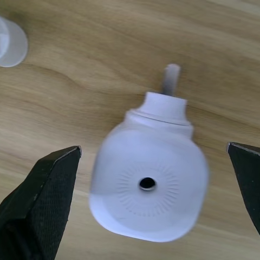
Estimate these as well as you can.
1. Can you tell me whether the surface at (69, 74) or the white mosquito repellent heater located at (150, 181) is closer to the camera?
the white mosquito repellent heater located at (150, 181)
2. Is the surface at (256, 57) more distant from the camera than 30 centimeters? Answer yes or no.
no
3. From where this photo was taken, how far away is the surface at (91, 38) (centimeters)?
12.6 centimeters
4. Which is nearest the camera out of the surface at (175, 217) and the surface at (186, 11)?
the surface at (175, 217)
